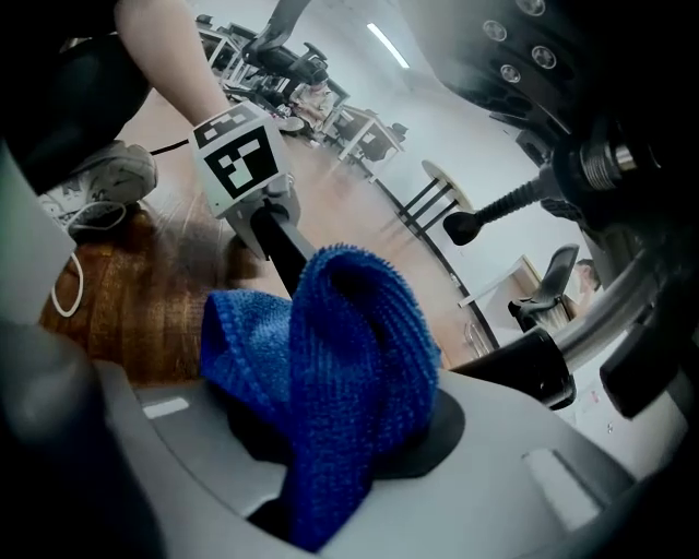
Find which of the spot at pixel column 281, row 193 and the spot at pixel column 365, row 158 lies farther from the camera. spot at pixel column 365, row 158
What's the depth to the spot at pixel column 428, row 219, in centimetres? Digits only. 215
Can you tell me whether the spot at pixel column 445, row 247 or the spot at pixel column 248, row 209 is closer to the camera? spot at pixel column 248, row 209
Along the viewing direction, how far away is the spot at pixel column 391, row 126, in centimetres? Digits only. 245
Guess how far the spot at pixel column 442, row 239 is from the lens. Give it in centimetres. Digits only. 211
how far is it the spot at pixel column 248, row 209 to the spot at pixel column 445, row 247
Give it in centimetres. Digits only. 245
